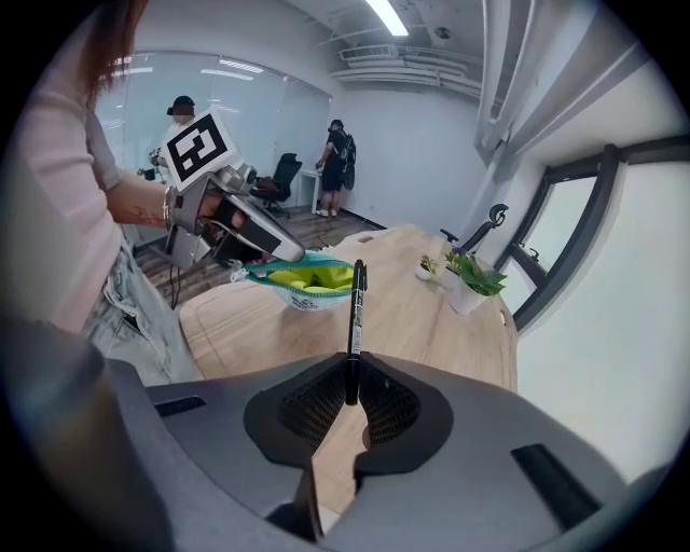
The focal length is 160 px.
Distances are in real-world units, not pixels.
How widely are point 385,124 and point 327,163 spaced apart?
127.9 cm

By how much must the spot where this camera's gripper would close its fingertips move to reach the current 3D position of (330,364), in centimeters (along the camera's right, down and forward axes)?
(-0.6, 0.2, -1.6)

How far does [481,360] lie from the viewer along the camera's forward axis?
318 mm

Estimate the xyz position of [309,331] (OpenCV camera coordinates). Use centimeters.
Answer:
(-8.1, 11.1, 29.7)

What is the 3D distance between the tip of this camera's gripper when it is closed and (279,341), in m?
0.211

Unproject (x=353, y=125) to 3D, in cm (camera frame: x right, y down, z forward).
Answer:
(1.5, -291.9, 253.8)

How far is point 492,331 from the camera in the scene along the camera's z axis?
416 mm

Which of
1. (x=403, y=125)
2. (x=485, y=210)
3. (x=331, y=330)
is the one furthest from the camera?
(x=403, y=125)

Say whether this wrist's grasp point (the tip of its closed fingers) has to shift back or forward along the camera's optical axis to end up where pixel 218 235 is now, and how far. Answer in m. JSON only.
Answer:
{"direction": "forward", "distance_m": 0.046}

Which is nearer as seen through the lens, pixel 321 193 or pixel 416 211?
pixel 416 211

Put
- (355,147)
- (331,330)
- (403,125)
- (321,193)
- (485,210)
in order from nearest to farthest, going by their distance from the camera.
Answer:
(331,330)
(485,210)
(403,125)
(355,147)
(321,193)

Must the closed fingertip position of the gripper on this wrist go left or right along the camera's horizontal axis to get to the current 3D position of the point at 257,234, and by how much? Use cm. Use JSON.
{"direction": "left", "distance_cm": 8.9}

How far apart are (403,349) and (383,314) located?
98mm

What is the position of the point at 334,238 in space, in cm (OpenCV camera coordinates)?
(-26.9, -54.2, 245.1)

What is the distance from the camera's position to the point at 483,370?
0.296m

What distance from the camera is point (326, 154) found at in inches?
98.25

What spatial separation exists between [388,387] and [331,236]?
253.2 cm

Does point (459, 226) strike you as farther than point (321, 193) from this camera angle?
No

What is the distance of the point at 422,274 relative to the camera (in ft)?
1.786

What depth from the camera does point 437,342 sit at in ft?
1.130

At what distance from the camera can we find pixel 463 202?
2.159m

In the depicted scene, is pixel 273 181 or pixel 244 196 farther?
pixel 273 181

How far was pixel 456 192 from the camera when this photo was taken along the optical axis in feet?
7.090

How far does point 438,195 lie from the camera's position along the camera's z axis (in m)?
2.344

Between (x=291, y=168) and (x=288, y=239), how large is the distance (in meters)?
2.817

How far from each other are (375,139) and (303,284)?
3420 millimetres

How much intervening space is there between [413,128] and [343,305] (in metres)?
3.189
